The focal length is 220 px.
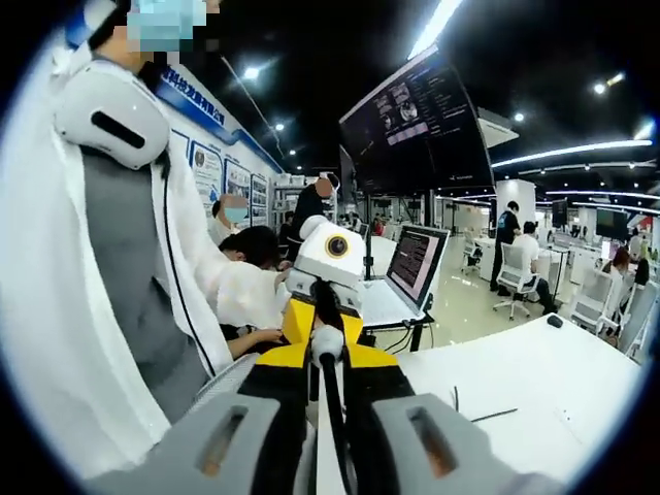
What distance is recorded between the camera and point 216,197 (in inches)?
83.76

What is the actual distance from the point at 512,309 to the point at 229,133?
14.168 feet

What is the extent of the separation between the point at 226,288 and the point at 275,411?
32.1 centimetres

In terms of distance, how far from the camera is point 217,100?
1856mm

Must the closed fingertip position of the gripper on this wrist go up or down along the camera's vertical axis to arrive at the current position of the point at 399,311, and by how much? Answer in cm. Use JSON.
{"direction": "down", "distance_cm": 12.0}

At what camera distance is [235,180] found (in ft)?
8.499

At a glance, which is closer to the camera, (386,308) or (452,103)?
(452,103)

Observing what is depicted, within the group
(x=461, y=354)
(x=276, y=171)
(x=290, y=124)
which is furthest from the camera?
(x=276, y=171)

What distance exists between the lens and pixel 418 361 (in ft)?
1.823

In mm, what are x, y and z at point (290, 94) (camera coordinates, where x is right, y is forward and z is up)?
(-537, 2366, 2099)

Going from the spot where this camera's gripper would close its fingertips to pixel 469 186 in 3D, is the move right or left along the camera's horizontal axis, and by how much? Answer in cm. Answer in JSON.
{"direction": "right", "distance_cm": 32.6}

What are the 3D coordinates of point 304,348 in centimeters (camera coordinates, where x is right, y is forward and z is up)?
(-1.2, 9.8, -4.8)

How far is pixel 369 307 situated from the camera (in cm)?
64.7

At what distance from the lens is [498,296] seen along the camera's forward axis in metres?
2.693

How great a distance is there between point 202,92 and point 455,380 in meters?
2.827

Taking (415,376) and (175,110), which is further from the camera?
(175,110)

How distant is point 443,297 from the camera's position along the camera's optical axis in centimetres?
293.7

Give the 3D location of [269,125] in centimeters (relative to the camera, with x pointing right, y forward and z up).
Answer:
(-101.9, 315.4, 210.2)

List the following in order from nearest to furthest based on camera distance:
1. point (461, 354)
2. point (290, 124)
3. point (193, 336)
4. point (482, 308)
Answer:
point (193, 336) → point (461, 354) → point (482, 308) → point (290, 124)

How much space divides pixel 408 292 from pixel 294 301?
0.559 metres

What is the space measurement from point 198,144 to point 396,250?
201.9cm

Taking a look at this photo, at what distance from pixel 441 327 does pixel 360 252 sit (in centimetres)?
240.5

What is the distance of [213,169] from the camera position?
202.8 centimetres

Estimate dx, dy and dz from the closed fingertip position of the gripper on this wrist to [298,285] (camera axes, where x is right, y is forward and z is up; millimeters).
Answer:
(-35, 87, 27)

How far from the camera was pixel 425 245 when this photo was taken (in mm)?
624

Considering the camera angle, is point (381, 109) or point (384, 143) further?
point (384, 143)

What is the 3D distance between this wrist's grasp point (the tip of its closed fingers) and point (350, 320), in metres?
0.043
